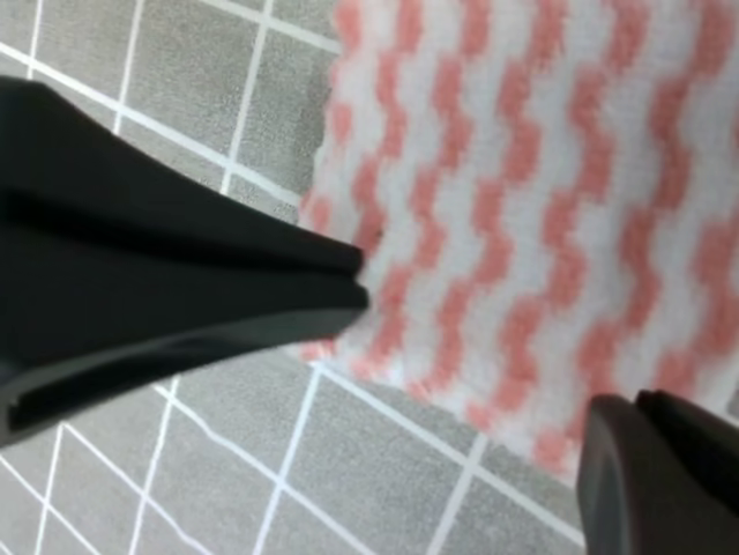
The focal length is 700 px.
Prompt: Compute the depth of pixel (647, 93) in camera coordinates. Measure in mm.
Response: 131

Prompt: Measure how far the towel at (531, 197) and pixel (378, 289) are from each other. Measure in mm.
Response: 43

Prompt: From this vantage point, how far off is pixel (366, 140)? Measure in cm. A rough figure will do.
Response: 17

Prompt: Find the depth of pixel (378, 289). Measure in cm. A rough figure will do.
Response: 17

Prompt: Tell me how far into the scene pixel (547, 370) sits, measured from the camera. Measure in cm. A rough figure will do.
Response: 15

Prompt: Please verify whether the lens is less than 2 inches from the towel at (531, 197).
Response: no

